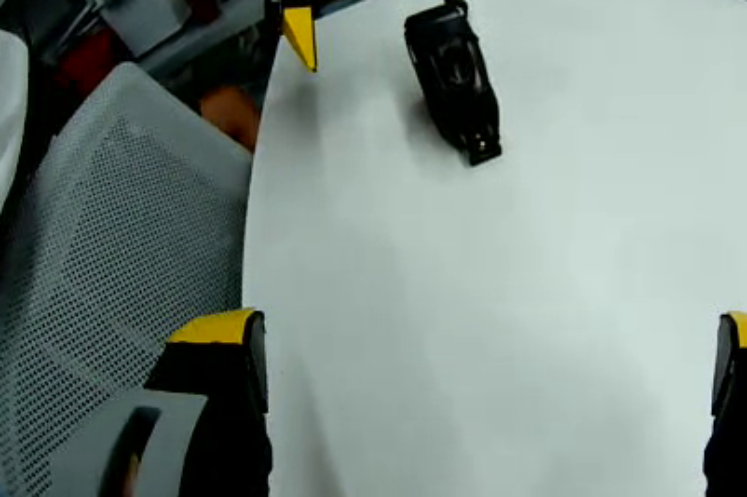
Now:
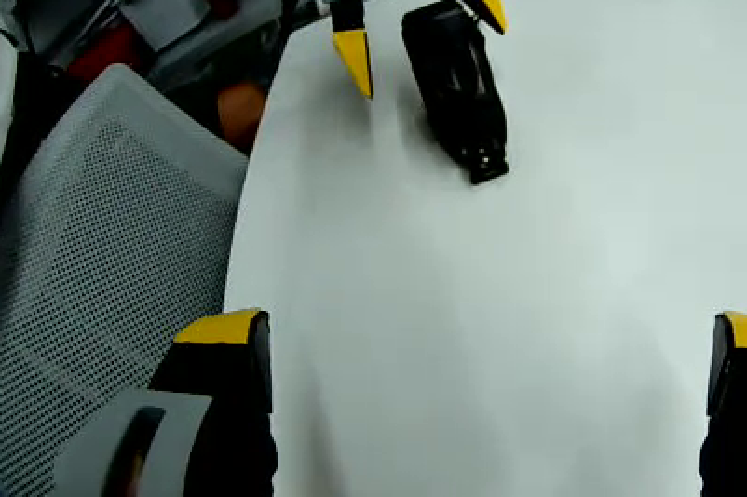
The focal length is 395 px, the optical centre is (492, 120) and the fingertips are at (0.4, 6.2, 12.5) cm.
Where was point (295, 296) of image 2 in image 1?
[295, 294]
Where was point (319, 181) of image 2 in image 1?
[325, 170]
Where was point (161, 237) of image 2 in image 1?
[172, 228]
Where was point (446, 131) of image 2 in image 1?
[445, 119]
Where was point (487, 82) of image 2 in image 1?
[482, 76]
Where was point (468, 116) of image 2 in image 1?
[466, 106]
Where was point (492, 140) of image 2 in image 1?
[487, 126]
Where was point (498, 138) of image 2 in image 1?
[492, 125]
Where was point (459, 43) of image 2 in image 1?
[458, 42]
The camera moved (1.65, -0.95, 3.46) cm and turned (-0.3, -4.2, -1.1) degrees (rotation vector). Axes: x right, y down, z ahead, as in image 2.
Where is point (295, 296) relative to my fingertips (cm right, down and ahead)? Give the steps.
Match in image 1: (295, 294)
Lens distortion: too large to triangulate
Depth ≈ 19.5 cm
Right of the camera ≈ -11.6 cm
Down from the camera ≈ 10.4 cm
Offset = (right, down, depth) - fingertips = (-11.6, 10.4, 19.5) - (0.4, 6.2, 12.5) = (-12.0, 4.2, 7.0) cm
Is that point where the fingertips would close? no
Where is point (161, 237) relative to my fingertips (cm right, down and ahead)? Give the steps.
Match in image 1: (172, 228)
Lens distortion: too large to triangulate
Depth ≈ 20.6 cm
Right of the camera ≈ -24.5 cm
Down from the camera ≈ 8.7 cm
Offset = (right, down, depth) - fingertips = (-24.5, 8.7, 20.6) - (0.4, 6.2, 12.5) = (-24.9, 2.5, 8.1) cm
Is that point where the fingertips would close? no
